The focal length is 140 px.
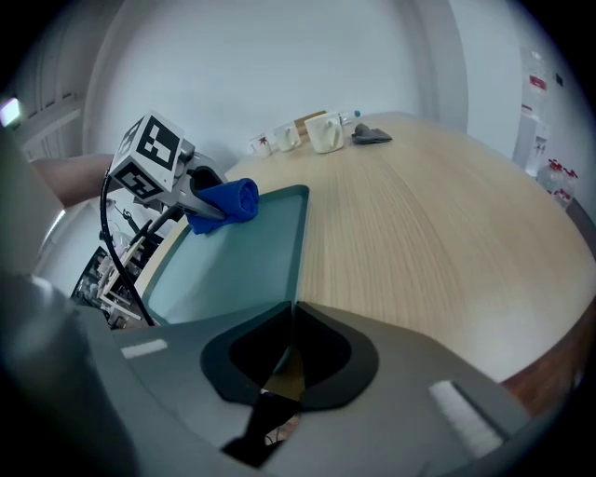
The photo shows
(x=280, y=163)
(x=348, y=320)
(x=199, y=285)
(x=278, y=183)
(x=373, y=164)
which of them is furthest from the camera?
(x=280, y=163)

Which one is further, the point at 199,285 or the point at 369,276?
the point at 199,285

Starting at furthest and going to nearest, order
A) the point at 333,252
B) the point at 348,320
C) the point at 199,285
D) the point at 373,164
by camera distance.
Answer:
the point at 373,164
the point at 199,285
the point at 333,252
the point at 348,320

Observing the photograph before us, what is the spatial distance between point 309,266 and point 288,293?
32 mm

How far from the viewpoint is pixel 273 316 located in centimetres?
8.2

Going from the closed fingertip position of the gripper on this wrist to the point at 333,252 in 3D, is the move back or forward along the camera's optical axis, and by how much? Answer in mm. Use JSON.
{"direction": "forward", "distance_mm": 26}

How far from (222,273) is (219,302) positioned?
0.117 ft

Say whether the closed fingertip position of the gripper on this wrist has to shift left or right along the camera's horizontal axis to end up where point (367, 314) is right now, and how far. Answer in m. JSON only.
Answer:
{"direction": "right", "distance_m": 0.056}

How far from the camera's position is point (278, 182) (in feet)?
0.969

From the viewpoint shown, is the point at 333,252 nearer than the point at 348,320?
No

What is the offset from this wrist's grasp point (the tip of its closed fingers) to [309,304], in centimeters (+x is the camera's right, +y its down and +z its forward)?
(1.7, 0.3, 0.0)

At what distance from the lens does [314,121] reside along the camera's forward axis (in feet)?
0.894

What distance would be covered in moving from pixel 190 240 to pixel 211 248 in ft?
0.347

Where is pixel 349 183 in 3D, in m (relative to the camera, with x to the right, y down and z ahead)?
(0.078, -0.077, 0.197)

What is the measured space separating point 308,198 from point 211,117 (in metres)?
1.034

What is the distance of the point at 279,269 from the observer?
141 millimetres

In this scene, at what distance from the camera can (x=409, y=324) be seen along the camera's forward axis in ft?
0.227

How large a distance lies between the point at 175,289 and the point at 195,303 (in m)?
0.064

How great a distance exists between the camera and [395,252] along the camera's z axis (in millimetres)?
107

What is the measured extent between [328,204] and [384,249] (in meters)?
0.095

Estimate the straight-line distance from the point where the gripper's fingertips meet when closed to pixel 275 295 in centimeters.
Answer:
2.6

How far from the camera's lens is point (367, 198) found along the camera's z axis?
16.2cm

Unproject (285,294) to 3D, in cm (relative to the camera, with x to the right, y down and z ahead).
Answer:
(-1.2, 5.6, 12.6)

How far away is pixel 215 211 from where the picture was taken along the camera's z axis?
219mm

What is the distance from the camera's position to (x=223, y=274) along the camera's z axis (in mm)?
157

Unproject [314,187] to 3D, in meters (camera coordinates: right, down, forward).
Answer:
(0.027, -0.079, 0.225)

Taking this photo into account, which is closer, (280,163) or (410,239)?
(410,239)
